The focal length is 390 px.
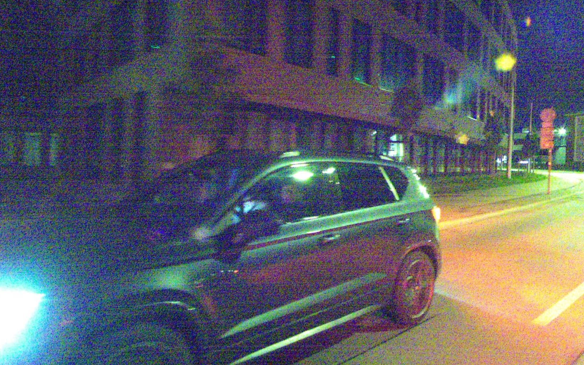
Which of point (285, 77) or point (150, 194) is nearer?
point (150, 194)

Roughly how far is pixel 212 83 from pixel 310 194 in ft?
26.1

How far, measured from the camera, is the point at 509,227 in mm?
9111

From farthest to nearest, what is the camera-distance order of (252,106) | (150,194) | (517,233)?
(252,106), (517,233), (150,194)

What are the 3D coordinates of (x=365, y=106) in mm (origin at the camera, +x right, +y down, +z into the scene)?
(3566, -3525, 18848)

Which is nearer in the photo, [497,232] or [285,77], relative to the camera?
[497,232]

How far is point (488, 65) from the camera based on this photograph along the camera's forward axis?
3281 centimetres

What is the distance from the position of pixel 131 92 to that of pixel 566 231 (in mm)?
15178

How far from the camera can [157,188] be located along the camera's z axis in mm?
3635

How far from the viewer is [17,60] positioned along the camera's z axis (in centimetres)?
4683

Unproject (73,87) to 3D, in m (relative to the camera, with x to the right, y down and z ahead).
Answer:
(-13.01, -5.46, 23.33)

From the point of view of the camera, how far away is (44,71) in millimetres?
55155

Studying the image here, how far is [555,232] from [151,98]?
1293cm

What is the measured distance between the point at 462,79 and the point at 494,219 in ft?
65.5

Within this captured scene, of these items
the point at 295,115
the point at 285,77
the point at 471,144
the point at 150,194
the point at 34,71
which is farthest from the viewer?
the point at 34,71

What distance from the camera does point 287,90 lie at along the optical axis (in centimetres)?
1526

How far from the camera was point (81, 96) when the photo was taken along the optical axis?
21951mm

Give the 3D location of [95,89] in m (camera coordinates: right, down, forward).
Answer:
(-9.89, -4.51, 19.79)

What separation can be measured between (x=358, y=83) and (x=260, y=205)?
15.5m

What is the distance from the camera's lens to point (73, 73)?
2391 centimetres

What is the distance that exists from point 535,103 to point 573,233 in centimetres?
5632

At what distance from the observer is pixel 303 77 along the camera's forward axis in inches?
622

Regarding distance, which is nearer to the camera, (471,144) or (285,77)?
(285,77)
